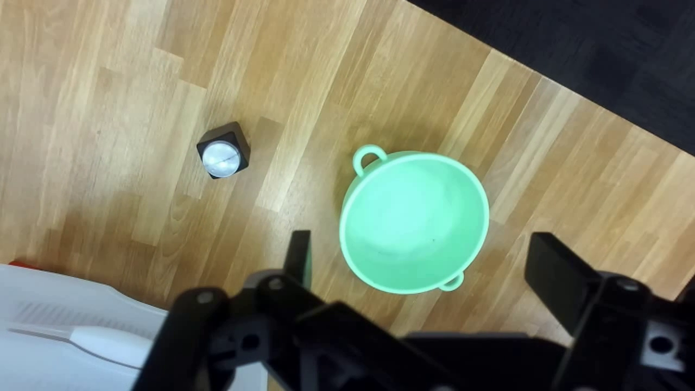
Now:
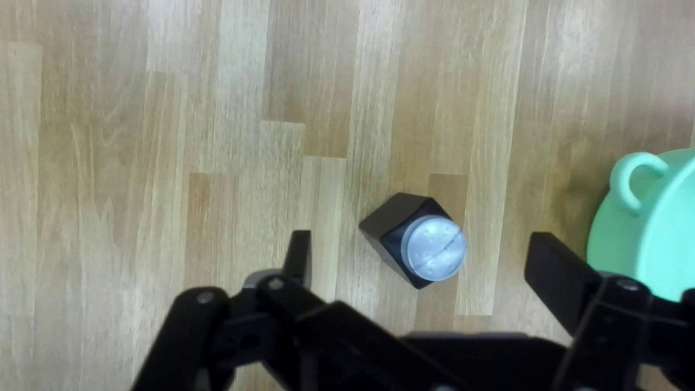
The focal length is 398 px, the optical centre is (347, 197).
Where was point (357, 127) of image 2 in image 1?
[218, 71]
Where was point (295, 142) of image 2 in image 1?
[174, 68]
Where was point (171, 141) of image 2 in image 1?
[91, 42]
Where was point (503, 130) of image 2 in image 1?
[316, 103]
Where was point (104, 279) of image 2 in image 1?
[33, 115]
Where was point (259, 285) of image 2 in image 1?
on the gripper
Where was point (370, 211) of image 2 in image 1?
[214, 127]
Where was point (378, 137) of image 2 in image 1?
[231, 82]
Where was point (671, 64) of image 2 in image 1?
[441, 97]
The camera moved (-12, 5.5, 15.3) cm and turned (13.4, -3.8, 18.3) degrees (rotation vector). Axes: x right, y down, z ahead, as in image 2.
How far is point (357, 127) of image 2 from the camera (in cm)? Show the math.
Match in image 1: (218, 71)
Lens distortion: small
Without the rotation = (218, 71) rotated by (-13.4, 3.8, -18.3) degrees = (233, 208)
Disparity in x = 233 - 357 = -124 px
Pixels from centre = 233 - 347 = -114 px
Depth = (focal length × move right - pixels from centre × move ahead) / disparity = (398 × (-12) - (-114) × 15.3) / (-124) = (-4776 - (-1744.2)) / (-124) = -3031.8 / (-124) = 24.5 cm
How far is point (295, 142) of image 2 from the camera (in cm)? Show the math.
Match in image 1: (174, 68)
Lens distortion: small
Without the rotation = (174, 68) rotated by (-13.4, 3.8, -18.3) degrees = (194, 218)
Disparity in x = 194 - 295 = -101 px
Pixels from centre = 194 - 347 = -153 px
Depth = (focal length × move right - pixels from centre × move ahead) / disparity = (398 × (-12) - (-153) × 15.3) / (-101) = (-4776 - (-2340.9)) / (-101) = -2435.1 / (-101) = 24.1 cm
